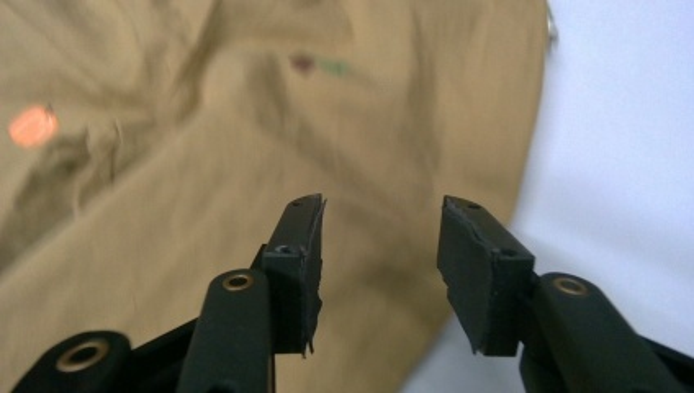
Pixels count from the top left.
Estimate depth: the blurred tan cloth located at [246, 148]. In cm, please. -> The blurred tan cloth located at [246, 148] sits about 16.1 centimetres away.
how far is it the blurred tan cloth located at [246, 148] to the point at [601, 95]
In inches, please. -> Roughly 6.4 inches.
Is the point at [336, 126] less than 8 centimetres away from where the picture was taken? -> No
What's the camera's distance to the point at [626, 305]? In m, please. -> About 0.122 metres.
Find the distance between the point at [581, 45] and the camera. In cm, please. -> It's roughly 17.3 centimetres from the lens.
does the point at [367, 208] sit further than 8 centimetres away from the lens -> Yes
